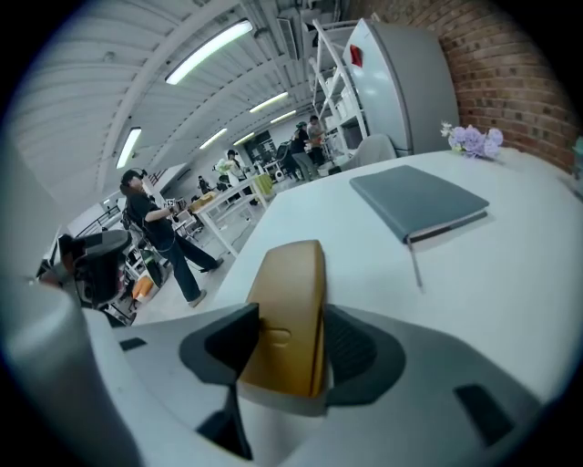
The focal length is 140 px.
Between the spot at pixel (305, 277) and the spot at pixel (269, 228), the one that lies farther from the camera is the spot at pixel (269, 228).
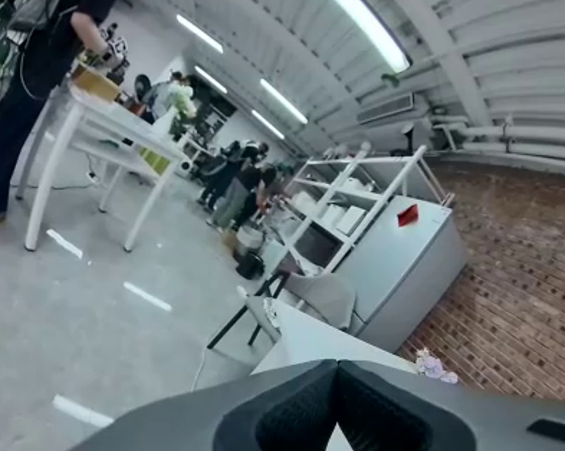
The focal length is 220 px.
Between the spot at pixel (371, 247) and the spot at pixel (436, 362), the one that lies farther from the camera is the spot at pixel (371, 247).
